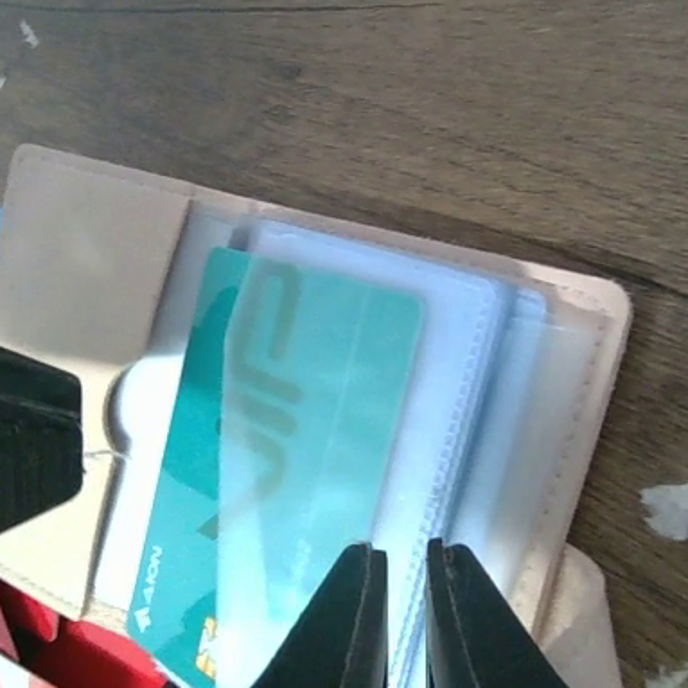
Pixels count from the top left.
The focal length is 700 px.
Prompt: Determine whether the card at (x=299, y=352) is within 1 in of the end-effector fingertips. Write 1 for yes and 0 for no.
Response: 0

